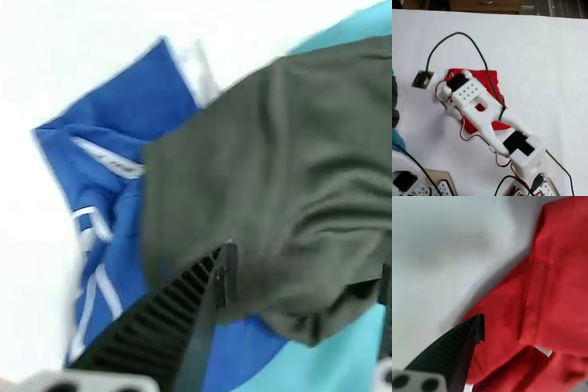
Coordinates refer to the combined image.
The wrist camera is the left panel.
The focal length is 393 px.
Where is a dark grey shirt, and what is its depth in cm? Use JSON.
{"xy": [327, 165], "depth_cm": 22.4}
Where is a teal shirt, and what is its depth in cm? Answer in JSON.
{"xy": [344, 377], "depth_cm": 24.8}
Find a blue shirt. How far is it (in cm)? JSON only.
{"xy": [111, 158], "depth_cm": 25.4}
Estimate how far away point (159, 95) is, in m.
0.244
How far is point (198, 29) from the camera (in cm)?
23.4
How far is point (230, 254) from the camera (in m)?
0.130
